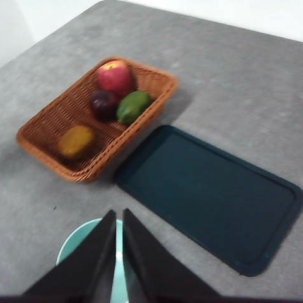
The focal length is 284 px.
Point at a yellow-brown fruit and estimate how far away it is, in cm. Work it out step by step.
Pixel: (76, 141)
Edges: (63, 156), (88, 127)
Apparent size = √((88 − 63)² + (156 − 127)²) = 38 px
Physical size ≈ 6.9 cm
Distance from the camera = focal length × physical size / apparent size = 284 × 6.9 / 38 = 51.6 cm
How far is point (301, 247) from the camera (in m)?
0.382
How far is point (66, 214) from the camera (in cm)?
48.3
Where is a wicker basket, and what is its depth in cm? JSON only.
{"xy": [47, 123], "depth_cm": 57.4}
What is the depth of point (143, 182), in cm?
48.8
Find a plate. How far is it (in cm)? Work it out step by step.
Pixel: (211, 192)
Edges: (141, 144), (283, 239)
Apparent size = √((283 − 141)² + (239 − 144)²) = 171 px
Physical size ≈ 26.8 cm
Distance from the camera = focal length × physical size / apparent size = 284 × 26.8 / 171 = 44.5 cm
